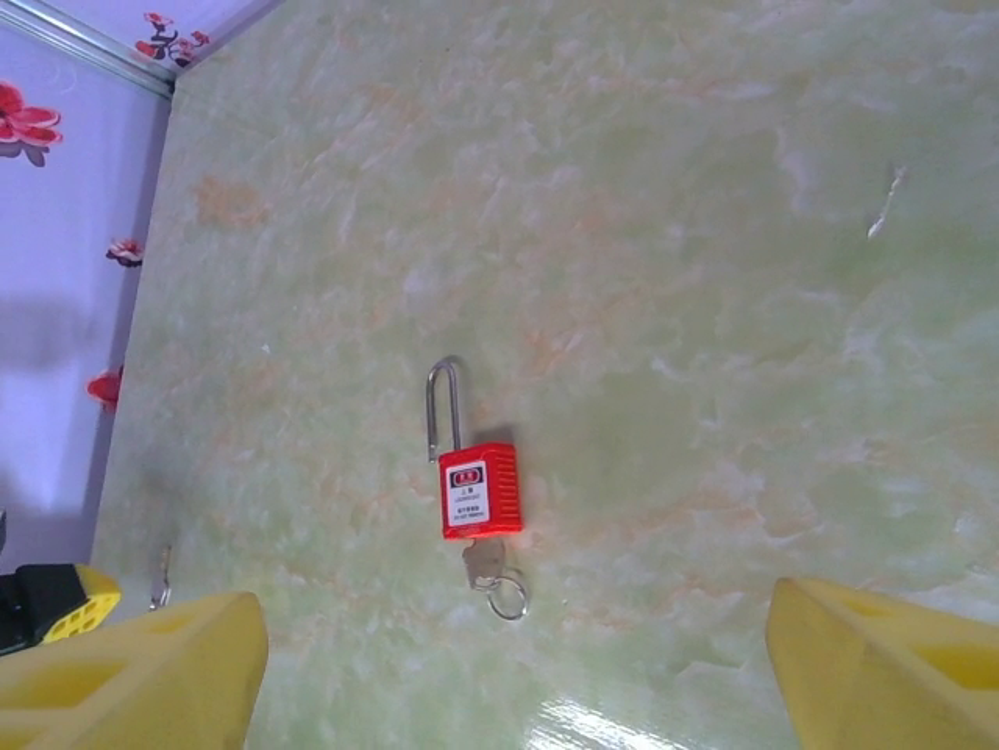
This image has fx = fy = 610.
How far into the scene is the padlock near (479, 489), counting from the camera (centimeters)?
31
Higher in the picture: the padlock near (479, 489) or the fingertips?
the padlock near (479, 489)
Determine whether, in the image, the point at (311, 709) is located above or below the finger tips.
below
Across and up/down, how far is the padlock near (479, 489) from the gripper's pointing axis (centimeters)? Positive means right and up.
(-1, -11)
